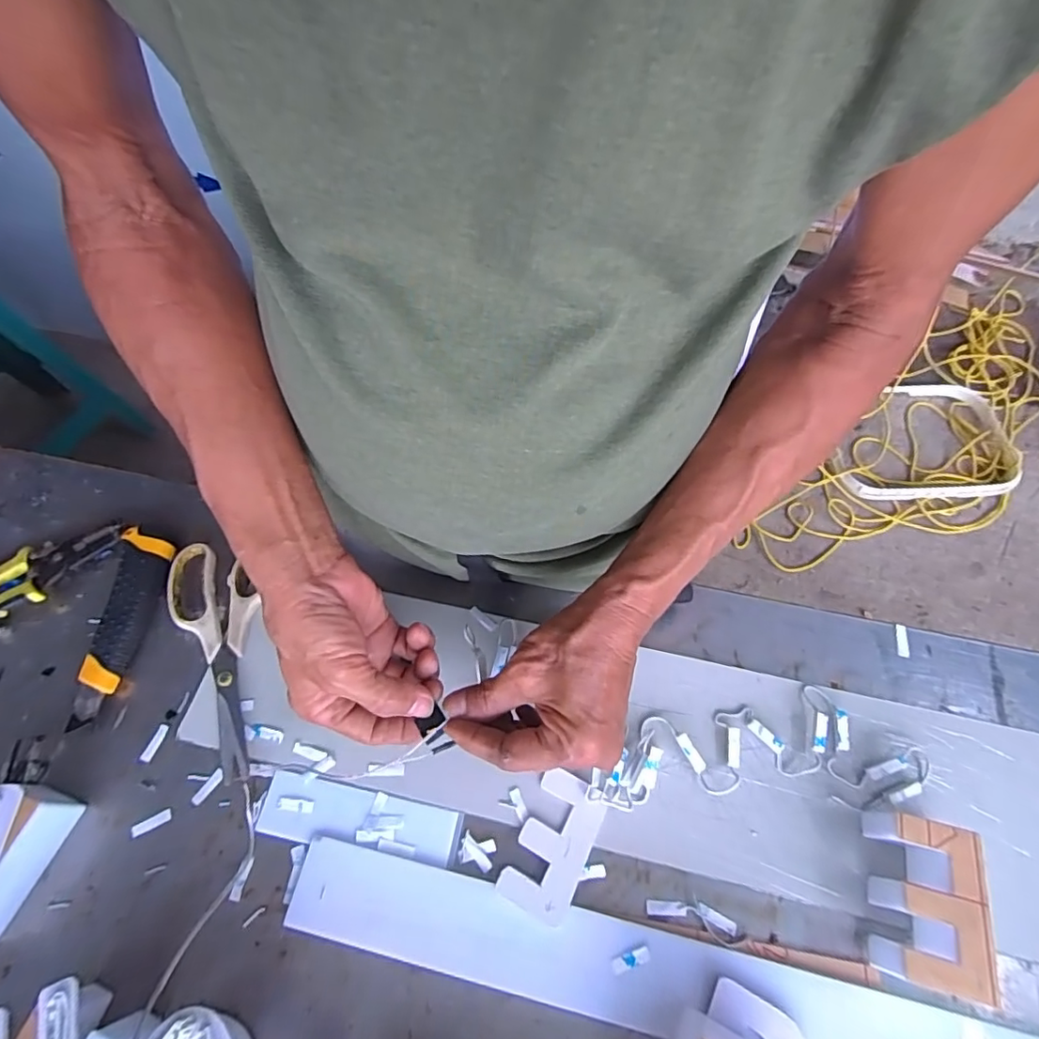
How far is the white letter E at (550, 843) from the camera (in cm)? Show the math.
Edge pixels: (582, 781), (524, 912)
Physical size ≈ 9.4 cm
Size in pixels = √((582 − 524)² + (912 − 781)²) = 143 px
Focal length ≈ 550 px
Depth = focal length × physical size ÷ size in pixels = 550 × 9.4 ÷ 143 = 36.2 cm
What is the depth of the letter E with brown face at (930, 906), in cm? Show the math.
Edge pixels: (927, 818), (935, 992)
Physical size ≈ 10.4 cm
Size in pixels = √((935 − 927)² + (992 − 818)²) = 174 px
Depth = focal length × physical size ÷ size in pixels = 550 × 10.4 ÷ 174 = 32.9 cm
